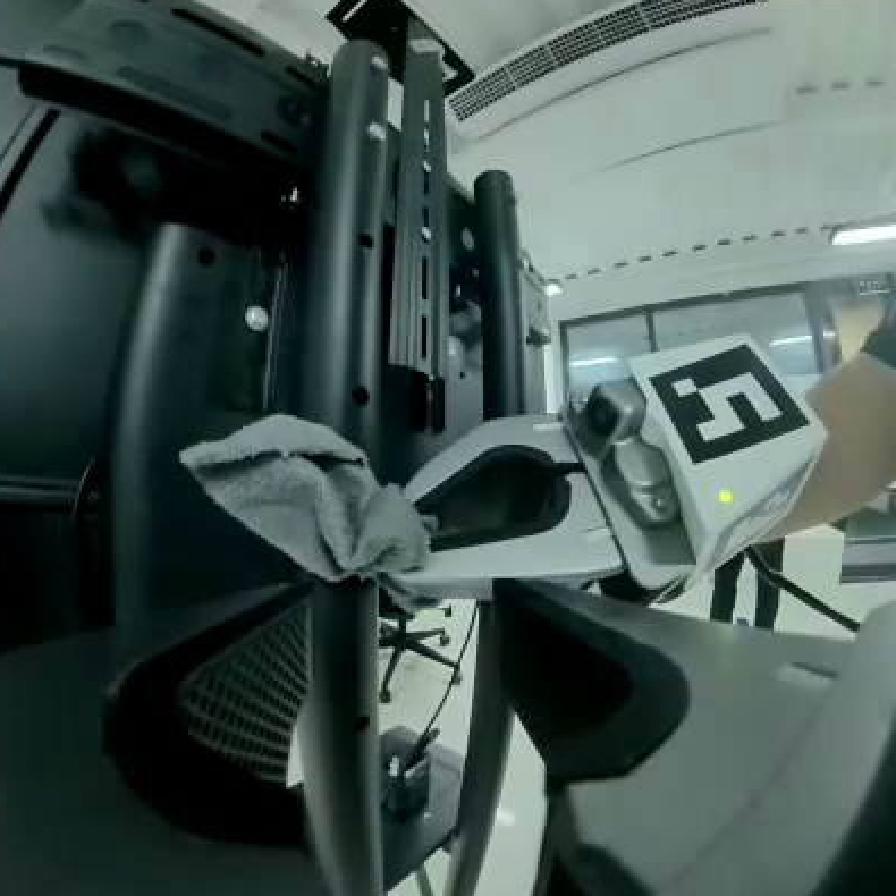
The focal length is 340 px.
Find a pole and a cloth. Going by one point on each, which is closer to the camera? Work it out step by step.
Pole: at (343, 257), depth ≈ 17.8 cm
Cloth: at (305, 488), depth ≈ 11.8 cm
Compare the depths: 11.8 < 17.8
Closer: cloth
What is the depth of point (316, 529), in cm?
12.4
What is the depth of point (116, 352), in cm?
19.0
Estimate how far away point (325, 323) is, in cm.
17.3
